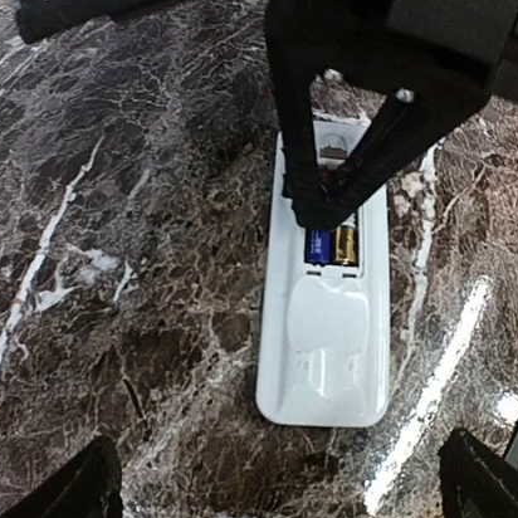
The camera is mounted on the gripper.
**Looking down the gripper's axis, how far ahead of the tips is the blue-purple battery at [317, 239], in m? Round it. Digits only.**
0.09

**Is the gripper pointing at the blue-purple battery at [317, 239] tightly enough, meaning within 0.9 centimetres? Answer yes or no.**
no

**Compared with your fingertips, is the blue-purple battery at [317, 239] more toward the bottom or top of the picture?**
top

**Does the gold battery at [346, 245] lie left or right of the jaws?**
right

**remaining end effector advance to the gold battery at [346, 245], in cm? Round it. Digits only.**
9

